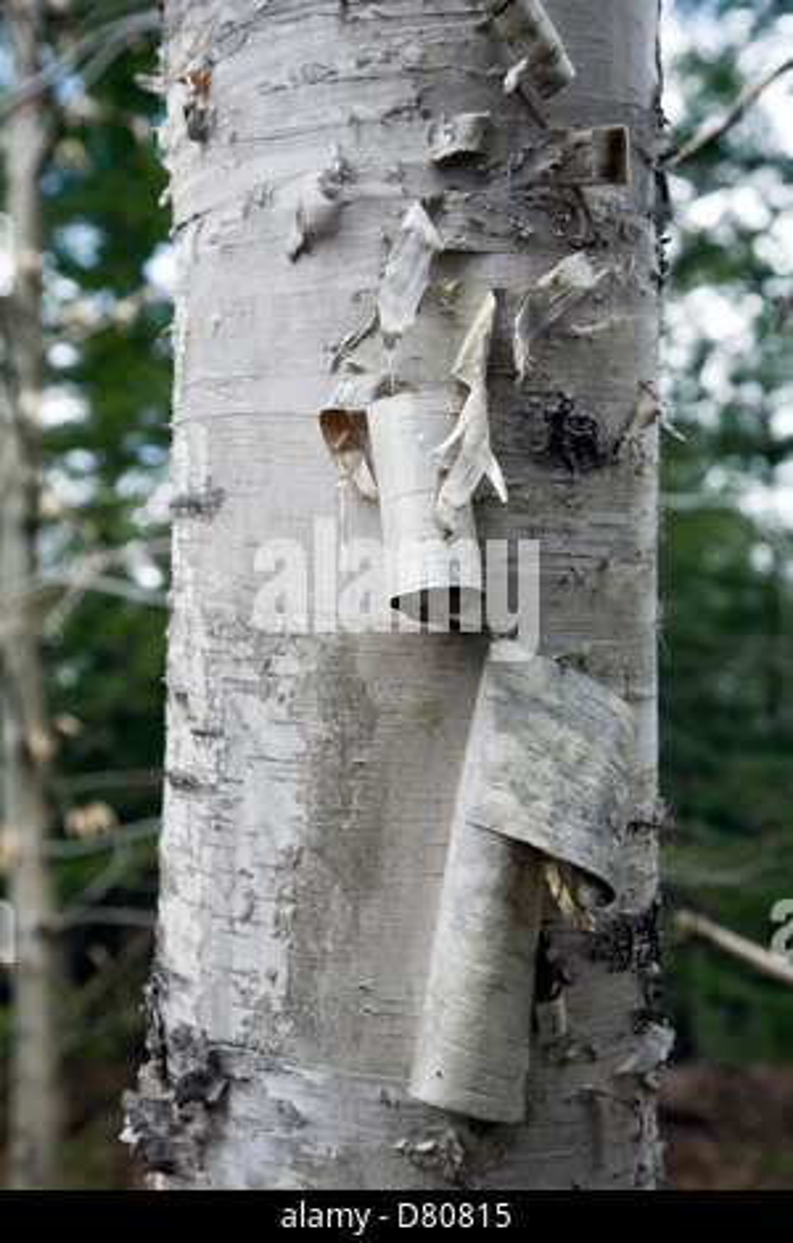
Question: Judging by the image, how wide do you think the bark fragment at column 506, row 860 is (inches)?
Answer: roughly 3.3 inches

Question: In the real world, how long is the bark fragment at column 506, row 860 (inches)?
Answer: roughly 9.1 inches

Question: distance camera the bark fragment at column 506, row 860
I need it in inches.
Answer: roughly 32.2 inches

